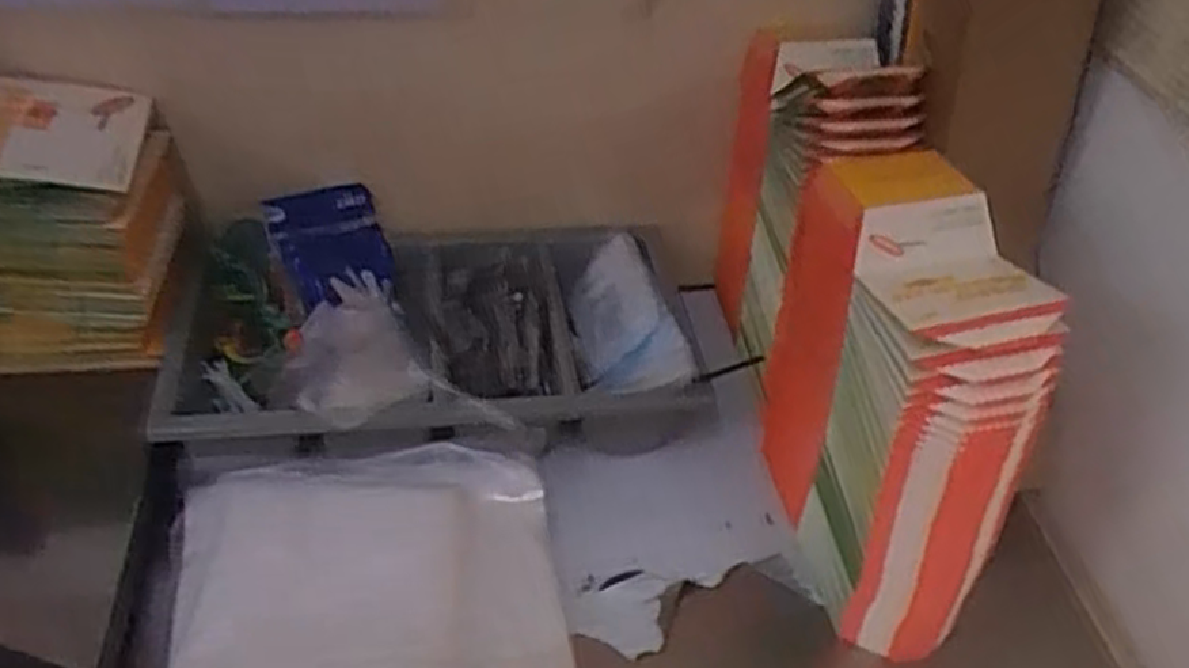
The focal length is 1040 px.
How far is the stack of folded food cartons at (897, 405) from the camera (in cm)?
83.2
